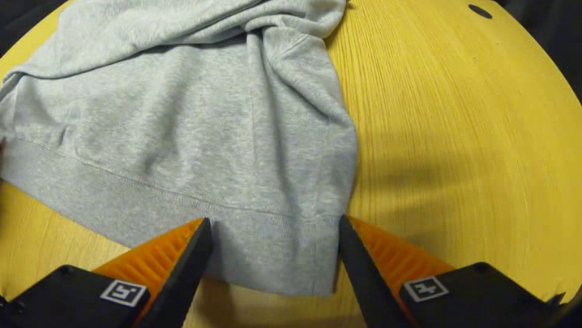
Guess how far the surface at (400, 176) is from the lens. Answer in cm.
17 cm
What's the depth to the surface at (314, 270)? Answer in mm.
143 mm
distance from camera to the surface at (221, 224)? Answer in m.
0.15 m
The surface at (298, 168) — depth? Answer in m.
0.17 m
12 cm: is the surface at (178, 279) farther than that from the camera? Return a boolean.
False
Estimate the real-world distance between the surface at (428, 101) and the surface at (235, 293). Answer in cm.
22 cm
